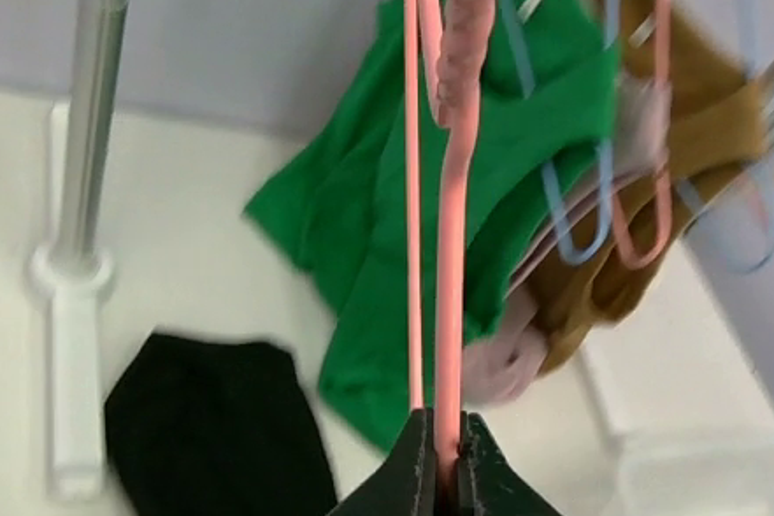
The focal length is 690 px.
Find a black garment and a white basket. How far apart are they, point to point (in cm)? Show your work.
Black garment: pixel (216, 444), depth ≈ 48.7 cm
White basket: pixel (750, 494), depth ≈ 72.7 cm
Gap across the image ≈ 49.1 cm
Depth gap = 72.7 - 48.7 = 24.0 cm
Distance = √(gap across the image² + depth gap²) = √(49.1² + 24.0²) = 54.7 cm
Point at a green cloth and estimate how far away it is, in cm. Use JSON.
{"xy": [332, 207], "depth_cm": 65.9}
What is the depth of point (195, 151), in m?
0.677
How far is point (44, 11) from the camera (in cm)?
56.8
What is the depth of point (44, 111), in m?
0.618
